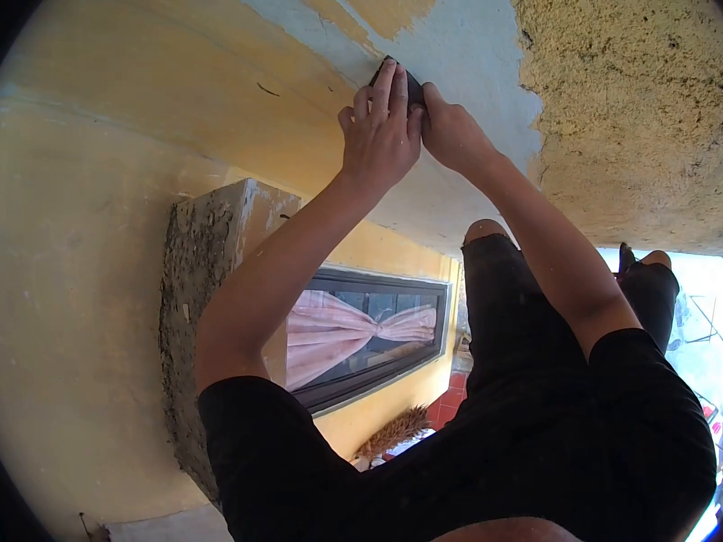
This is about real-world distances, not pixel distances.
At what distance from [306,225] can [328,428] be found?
97.1 centimetres

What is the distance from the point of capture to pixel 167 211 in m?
0.487

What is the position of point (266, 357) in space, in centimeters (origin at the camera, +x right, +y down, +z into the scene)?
(-14.1, 12.8, 38.1)

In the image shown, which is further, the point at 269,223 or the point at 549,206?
the point at 269,223

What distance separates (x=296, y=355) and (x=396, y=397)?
75.1 centimetres

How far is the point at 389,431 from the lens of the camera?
1286 mm

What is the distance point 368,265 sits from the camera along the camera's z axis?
119.9cm

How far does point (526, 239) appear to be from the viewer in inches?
10.78

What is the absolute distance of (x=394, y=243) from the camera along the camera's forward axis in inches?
52.34

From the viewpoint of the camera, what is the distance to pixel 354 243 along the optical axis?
1073mm

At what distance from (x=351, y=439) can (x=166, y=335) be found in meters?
0.948

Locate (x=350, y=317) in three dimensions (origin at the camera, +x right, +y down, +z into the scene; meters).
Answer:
(-0.051, 0.217, 1.300)

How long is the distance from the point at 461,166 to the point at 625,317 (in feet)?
0.832

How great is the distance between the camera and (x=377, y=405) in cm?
129.7

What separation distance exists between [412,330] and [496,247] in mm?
1460

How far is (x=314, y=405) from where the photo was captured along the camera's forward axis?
967 mm

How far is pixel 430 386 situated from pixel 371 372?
2.296 feet

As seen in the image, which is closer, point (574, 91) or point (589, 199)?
point (574, 91)

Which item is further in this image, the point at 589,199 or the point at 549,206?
the point at 589,199

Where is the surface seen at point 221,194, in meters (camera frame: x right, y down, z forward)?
(-0.216, -0.115, 0.375)

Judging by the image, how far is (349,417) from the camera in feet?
3.615
